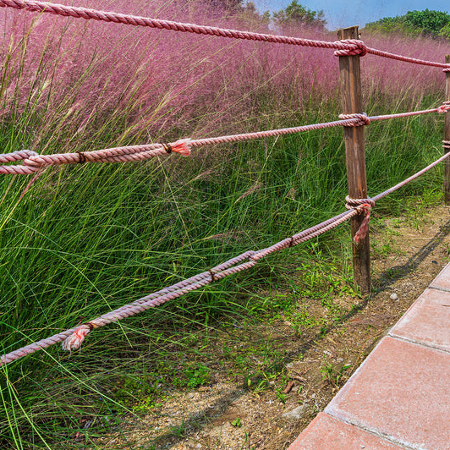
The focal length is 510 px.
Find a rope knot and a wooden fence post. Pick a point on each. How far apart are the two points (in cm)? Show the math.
Rope knot: at (366, 211), depth ≈ 198.3 cm
Wooden fence post: at (354, 154), depth ≈ 194.2 cm
Gap in the image plane ≈ 22.8 cm
Depth gap = 198.3 - 194.2 = 4.1 cm
Total distance = sqrt(gap in the image plane^2 + depth gap^2) = sqrt(22.8^2 + 4.1^2) = 23.2 cm
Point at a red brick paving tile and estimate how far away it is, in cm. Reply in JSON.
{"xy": [429, 401], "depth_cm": 140.4}
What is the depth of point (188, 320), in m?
1.715
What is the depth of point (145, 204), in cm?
190.9
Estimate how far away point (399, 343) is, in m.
1.650
